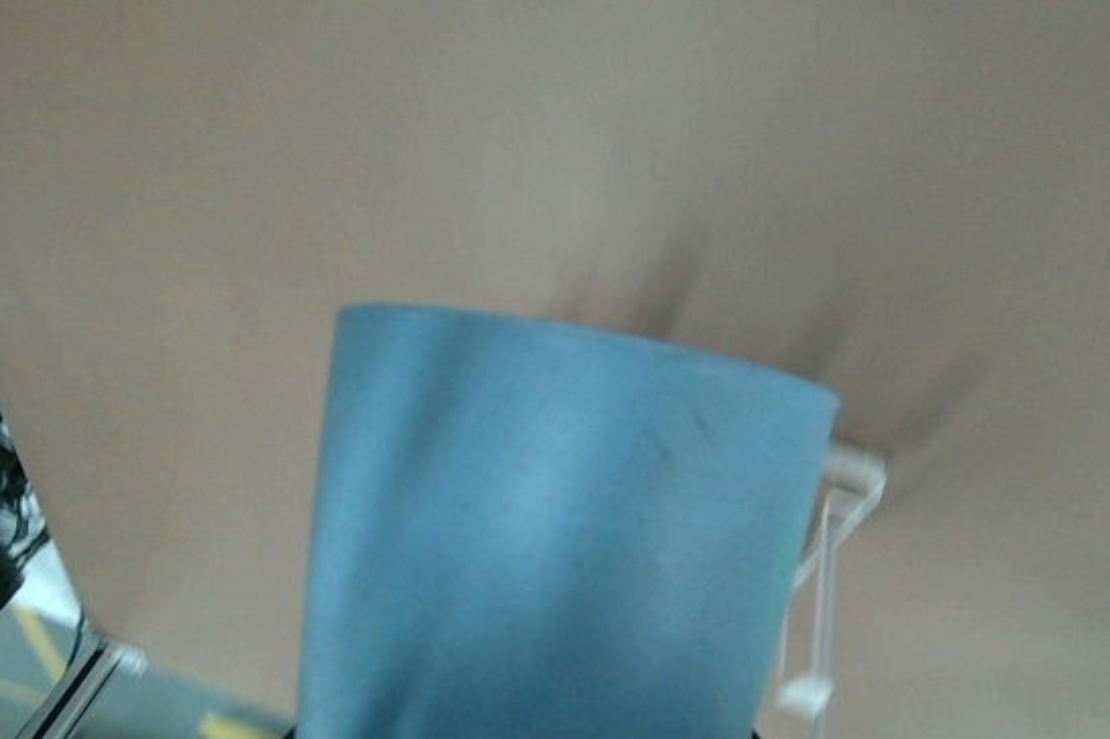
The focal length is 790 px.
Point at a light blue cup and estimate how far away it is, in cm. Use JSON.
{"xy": [561, 509], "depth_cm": 8.3}
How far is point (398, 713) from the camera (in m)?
0.090
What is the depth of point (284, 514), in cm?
66.7
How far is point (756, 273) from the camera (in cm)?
39.9
